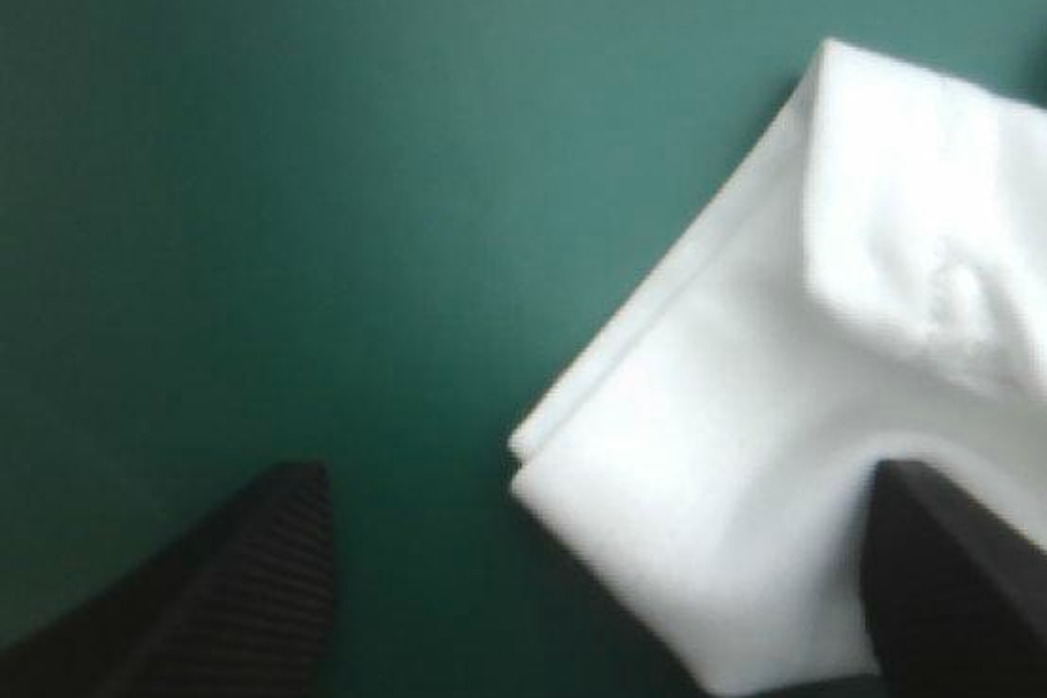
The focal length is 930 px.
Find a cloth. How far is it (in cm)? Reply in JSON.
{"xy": [700, 392], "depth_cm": 12.4}
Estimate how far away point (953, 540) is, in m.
0.10
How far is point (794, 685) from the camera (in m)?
0.13
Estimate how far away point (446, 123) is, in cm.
13.8
